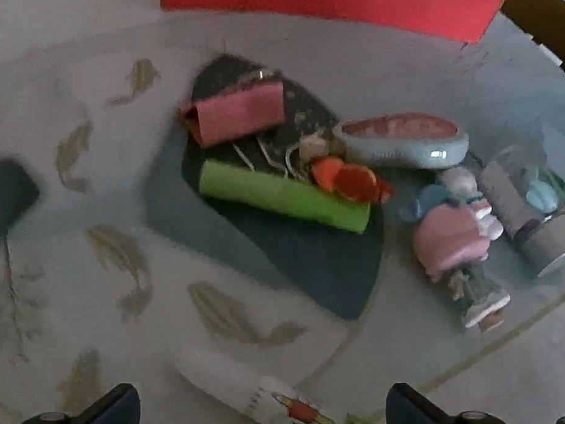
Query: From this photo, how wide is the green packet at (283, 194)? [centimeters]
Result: 1.7 centimeters.
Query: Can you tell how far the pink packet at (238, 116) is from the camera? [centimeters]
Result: 21.8 centimeters.
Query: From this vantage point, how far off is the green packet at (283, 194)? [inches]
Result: 7.9 inches.
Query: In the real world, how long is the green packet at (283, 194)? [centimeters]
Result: 7.8 centimeters.
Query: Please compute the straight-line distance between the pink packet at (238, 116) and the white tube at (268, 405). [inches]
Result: 5.4 inches.
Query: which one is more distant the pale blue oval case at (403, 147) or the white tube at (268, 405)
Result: The pale blue oval case.
